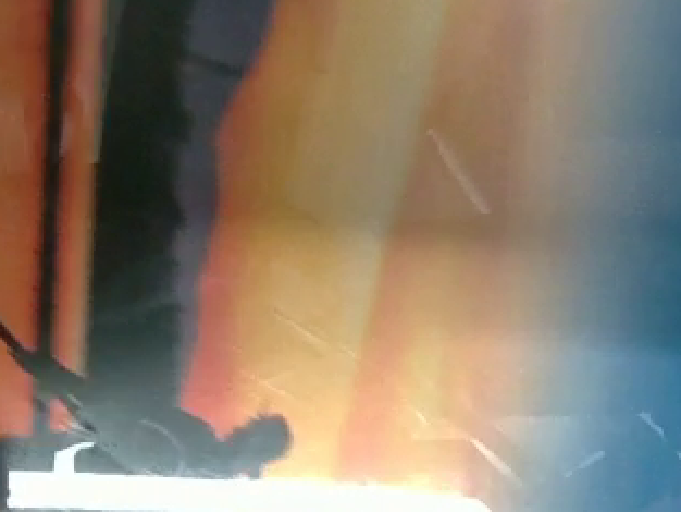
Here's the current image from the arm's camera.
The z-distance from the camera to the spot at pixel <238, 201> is 4.3 inches.
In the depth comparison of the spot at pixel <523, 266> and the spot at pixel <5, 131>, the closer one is the spot at pixel <5, 131>.
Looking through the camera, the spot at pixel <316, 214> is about 4.5 inches away.
